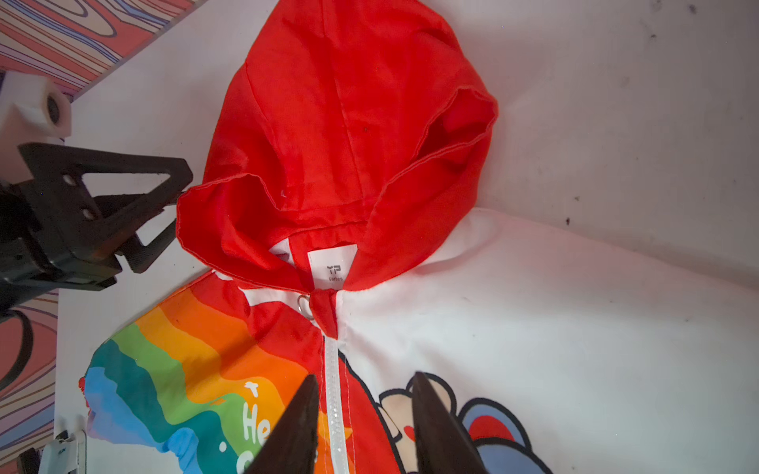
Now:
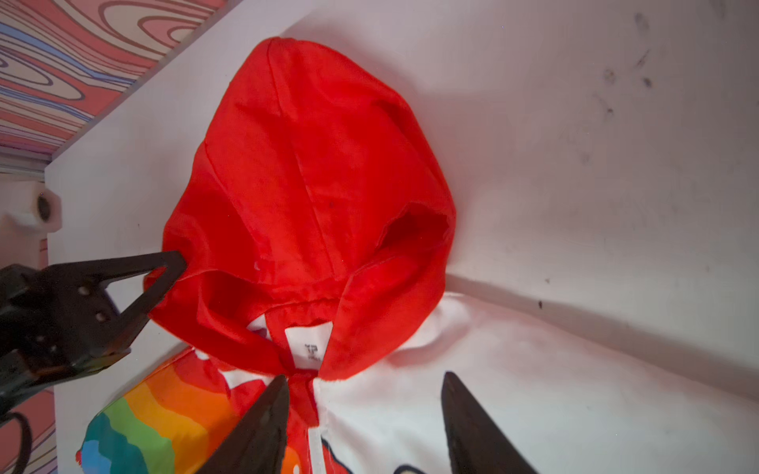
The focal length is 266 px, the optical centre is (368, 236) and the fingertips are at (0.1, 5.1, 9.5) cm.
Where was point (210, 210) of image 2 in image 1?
[243, 136]
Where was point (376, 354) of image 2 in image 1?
[402, 265]
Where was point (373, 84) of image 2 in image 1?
[420, 7]
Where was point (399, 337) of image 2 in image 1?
[427, 247]
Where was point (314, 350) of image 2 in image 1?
[336, 270]
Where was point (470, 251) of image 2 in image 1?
[503, 173]
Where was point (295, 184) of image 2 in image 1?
[332, 106]
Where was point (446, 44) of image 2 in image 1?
out of view
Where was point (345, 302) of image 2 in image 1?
[375, 212]
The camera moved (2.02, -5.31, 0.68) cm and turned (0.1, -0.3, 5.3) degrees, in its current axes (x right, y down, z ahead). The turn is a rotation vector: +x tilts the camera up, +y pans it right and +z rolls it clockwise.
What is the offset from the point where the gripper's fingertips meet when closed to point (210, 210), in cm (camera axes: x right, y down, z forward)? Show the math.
In image 1: (243, 136)
Lens distortion: small
Corrected for the turn = (243, 136) rotated by (-0.1, 0.3, -5.3) degrees = (236, 149)
Shift in y = 149 − 210 = -61 px
Pixels from centre = 149 − 236 = -87 px
Depth = (focal length × move down − pixels from centre × move ahead) / shift = (266 × (-5.31) − (-87) × 0.68) / (-61) = (-1412.46 − (-59.16)) / (-61) = -1353.3 / (-61) = 22.2 cm
Right of the camera = (x − centre x) × depth / focal length = (210 − 368) × 22.2 / 266 = -13.2 cm
Down from the camera = (y − centre y) × depth / focal length = (210 − 236) × 22.2 / 266 = -2.2 cm
Offset = (right, down, depth) − fingertips = (-13.2, -2.2, 22.2) − (0.1, 5.1, 9.5) = (-13.3, -7.3, 12.7) cm
Between the fingers? no
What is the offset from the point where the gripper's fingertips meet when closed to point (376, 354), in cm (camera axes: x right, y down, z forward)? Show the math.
In image 1: (402, 265)
Lens distortion: small
Corrected for the turn = (402, 265) rotated by (-0.1, 0.3, -5.3) degrees = (406, 262)
Shift in y = 262 − 354 = -92 px
Pixels from centre = 262 − 236 = 26 px
Depth = (focal length × move down − pixels from centre × move ahead) / shift = (266 × (-5.31) − 26 × 0.68) / (-92) = (-1412.46 − 17.68) / (-92) = -1430.14 / (-92) = 15.5 cm
Right of the camera ≈ 0.5 cm
Down from the camera ≈ 6.4 cm
Offset = (right, down, depth) − fingertips = (0.5, 6.4, 15.5) − (0.1, 5.1, 9.5) = (0.4, 1.3, 6.0) cm
Between the fingers? no
